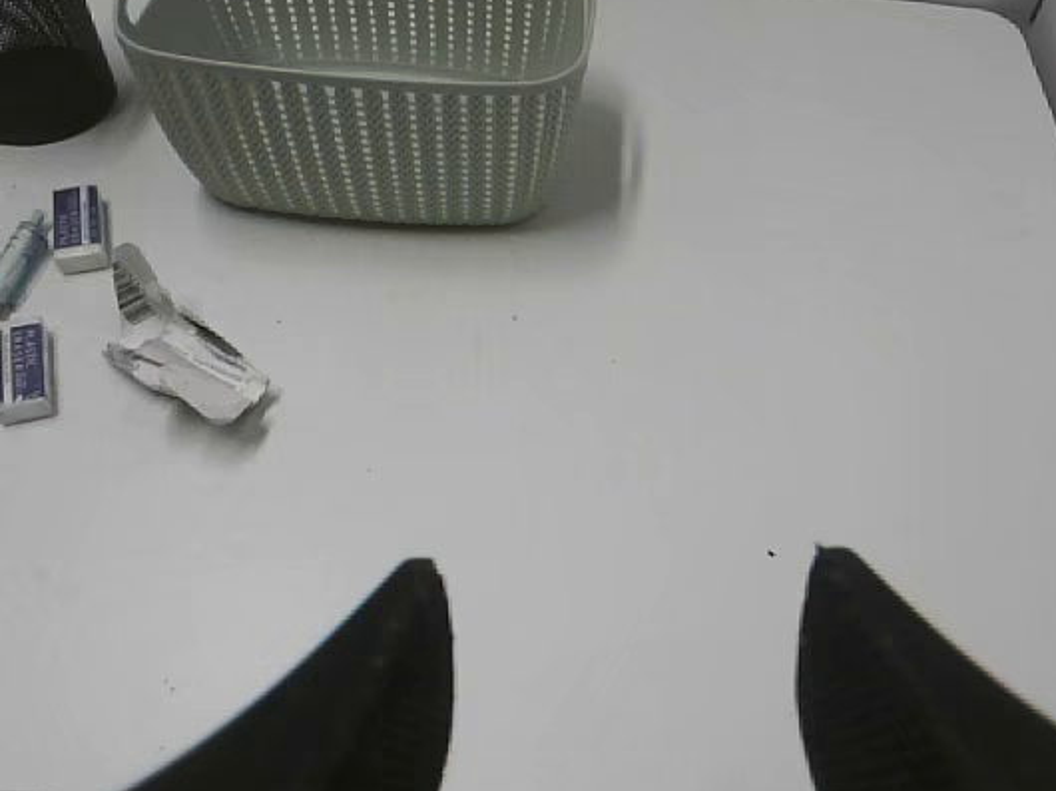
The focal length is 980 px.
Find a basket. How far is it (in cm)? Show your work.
Position in the image: (361, 96)
Edges: (152, 106), (572, 106)
Span in pixels = 572 - 152 = 420 px
True span ≈ 18.3 cm
Distance = focal length · true span / span in pixels = 980 · 18.3 / 420 = 42.7 cm
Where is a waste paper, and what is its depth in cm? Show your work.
Position in the image: (186, 353)
Edges: (134, 382), (198, 318)
Span in pixels = √((198 - 134)² + (382 - 318)²) = 91 px
True span ≈ 3.6 cm
Distance = focal length · true span / span in pixels = 980 · 3.6 / 91 = 38.8 cm
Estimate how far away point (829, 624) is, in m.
0.106
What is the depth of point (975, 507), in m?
0.416
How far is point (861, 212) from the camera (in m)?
0.523
